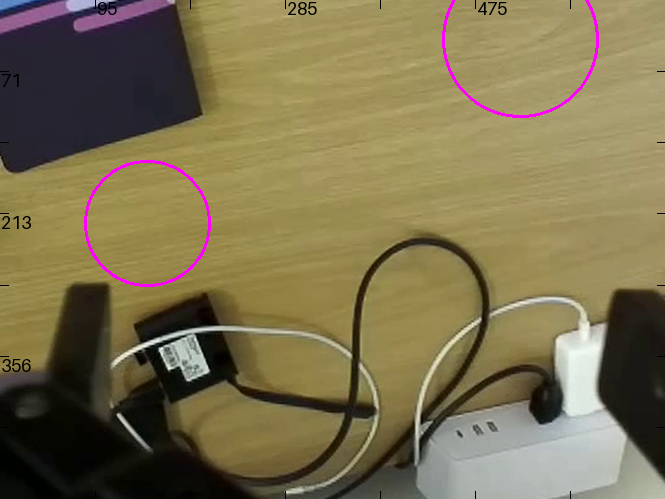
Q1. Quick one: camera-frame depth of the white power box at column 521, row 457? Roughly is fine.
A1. 86cm

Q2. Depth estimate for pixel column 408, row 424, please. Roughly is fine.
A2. 87cm

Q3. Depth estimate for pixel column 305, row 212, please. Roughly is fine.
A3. 68cm

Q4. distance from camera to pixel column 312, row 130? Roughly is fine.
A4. 64cm

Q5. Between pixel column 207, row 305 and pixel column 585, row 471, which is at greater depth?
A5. pixel column 585, row 471

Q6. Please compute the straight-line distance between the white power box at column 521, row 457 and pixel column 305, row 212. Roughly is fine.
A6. 33cm

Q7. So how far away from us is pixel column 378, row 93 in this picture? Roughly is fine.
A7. 63cm

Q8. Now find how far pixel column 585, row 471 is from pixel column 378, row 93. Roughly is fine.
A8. 46cm

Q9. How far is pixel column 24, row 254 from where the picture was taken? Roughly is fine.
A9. 62cm

